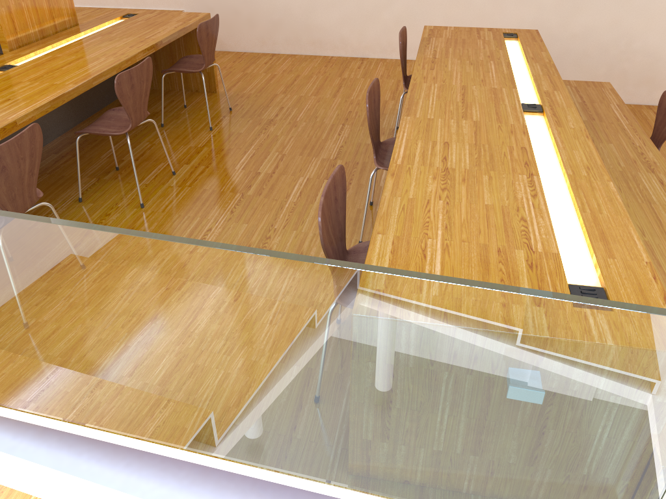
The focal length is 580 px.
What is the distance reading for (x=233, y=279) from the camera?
4.41ft

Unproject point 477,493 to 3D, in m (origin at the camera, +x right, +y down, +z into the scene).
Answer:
(0.38, 0.64, 1.52)

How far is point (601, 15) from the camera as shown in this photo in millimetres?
5018

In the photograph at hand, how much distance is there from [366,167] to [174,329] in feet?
7.21

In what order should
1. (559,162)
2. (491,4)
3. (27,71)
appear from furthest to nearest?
(491,4)
(27,71)
(559,162)

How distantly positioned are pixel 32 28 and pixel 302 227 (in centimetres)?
228

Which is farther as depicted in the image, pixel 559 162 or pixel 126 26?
pixel 126 26

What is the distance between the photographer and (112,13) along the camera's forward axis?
4367mm

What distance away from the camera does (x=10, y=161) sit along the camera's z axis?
2069 mm

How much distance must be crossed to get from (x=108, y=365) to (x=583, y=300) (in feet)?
4.14

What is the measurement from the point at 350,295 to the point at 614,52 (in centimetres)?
497

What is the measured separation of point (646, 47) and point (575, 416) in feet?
16.1

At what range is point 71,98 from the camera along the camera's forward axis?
2.84 metres

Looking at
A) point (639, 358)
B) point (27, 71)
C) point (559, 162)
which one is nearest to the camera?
point (639, 358)

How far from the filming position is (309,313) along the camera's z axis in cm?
134

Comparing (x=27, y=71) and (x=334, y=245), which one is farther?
(x=27, y=71)

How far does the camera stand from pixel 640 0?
4.91 meters

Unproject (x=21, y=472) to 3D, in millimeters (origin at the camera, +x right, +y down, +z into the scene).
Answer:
(-1094, 784, 2023)

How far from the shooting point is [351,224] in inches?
115

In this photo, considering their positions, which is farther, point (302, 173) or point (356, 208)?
point (302, 173)

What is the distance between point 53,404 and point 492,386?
4.47 ft

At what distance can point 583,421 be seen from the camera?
1293 millimetres

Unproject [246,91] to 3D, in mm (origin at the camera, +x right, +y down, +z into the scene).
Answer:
(-705, -1295, 4716)
